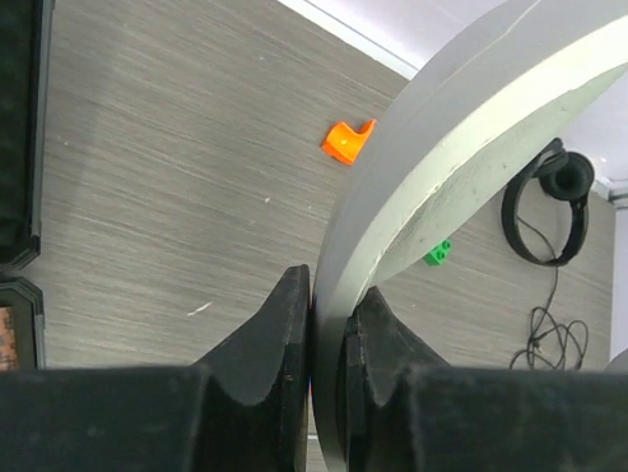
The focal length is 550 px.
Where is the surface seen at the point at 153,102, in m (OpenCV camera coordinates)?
(-0.142, -0.119, 0.489)

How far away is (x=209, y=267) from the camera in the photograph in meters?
0.502

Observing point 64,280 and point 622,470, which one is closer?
point 622,470

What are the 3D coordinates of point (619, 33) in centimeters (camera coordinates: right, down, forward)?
(4.7, -3.1, 8.0)

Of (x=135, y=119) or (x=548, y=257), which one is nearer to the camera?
(x=135, y=119)

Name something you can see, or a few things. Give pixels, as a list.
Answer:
- white band (507, 97)

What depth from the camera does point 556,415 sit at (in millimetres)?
32

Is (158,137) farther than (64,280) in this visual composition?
Yes

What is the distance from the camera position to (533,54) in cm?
8.7

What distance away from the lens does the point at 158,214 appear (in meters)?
0.482

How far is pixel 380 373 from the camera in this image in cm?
7.9

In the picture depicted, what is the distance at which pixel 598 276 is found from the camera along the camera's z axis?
2.829 ft

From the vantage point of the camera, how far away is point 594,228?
0.875m

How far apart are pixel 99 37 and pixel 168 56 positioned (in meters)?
0.060

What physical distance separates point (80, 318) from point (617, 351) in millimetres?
804

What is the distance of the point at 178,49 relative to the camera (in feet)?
1.664

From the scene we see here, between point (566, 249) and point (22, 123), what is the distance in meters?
0.714

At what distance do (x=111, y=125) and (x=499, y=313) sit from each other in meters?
0.520
